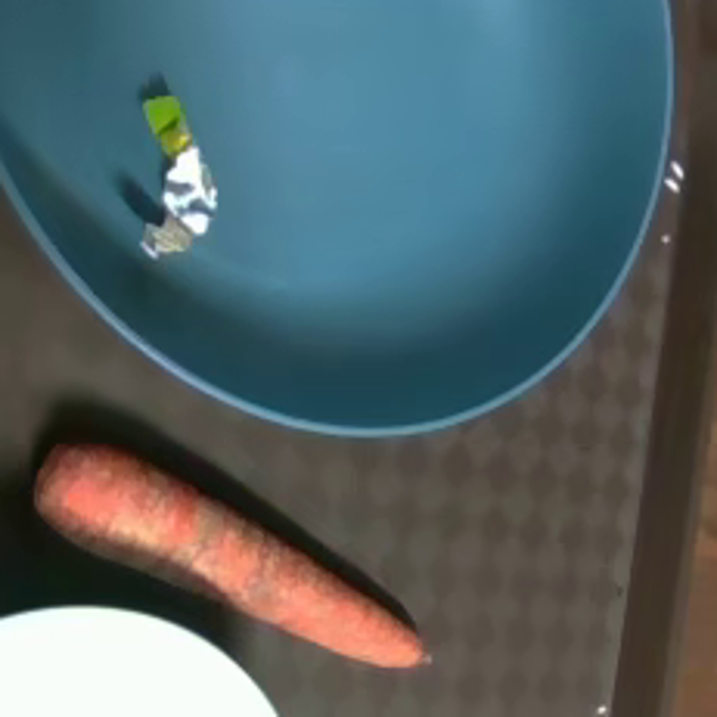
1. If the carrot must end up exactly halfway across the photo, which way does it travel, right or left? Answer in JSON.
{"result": "right"}
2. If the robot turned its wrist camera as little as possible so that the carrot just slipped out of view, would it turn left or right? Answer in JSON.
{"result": "right"}
